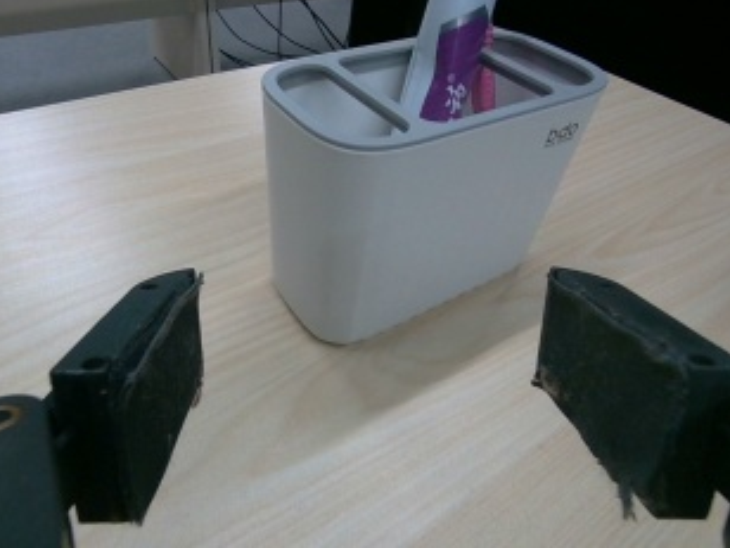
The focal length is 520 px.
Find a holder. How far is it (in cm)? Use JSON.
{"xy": [423, 202], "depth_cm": 19.9}
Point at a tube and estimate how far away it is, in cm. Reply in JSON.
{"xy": [451, 51], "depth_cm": 22.4}
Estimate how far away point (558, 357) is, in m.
0.10
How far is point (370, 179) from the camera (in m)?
0.18
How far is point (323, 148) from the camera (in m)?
0.17
